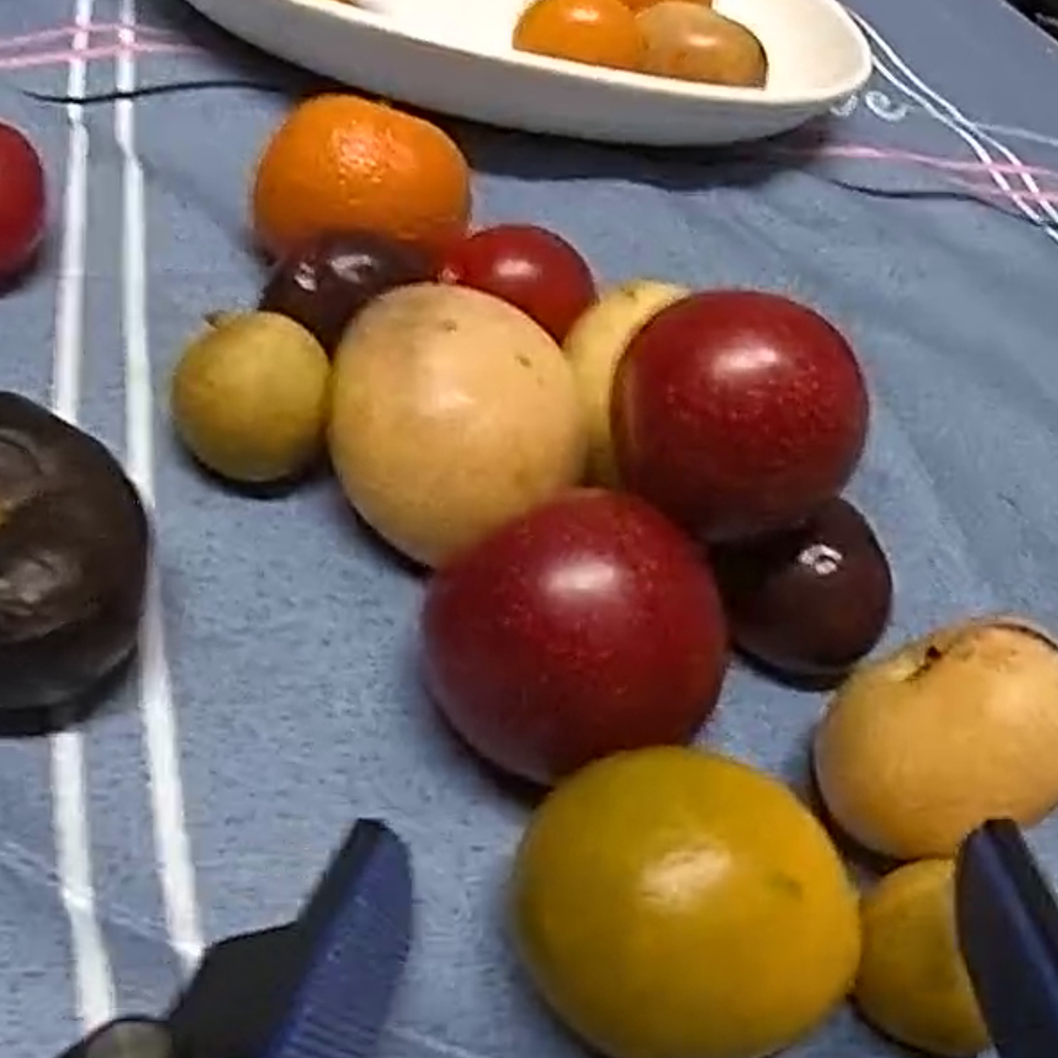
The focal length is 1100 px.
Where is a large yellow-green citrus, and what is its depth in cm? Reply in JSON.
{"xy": [684, 905], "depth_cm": 11.0}
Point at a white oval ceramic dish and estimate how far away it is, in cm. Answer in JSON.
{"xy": [396, 40], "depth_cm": 22.9}
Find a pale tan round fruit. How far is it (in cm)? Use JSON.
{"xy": [456, 421], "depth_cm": 15.4}
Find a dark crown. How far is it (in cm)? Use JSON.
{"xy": [0, 565], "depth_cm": 11.9}
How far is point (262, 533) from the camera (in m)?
0.16
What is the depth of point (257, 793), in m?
0.13
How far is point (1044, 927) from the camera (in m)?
0.10
